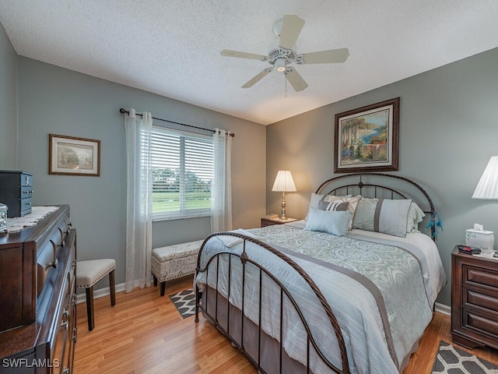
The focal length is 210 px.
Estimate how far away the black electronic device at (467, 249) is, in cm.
181.8
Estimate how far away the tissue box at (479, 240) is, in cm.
185.8
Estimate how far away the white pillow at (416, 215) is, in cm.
232.0
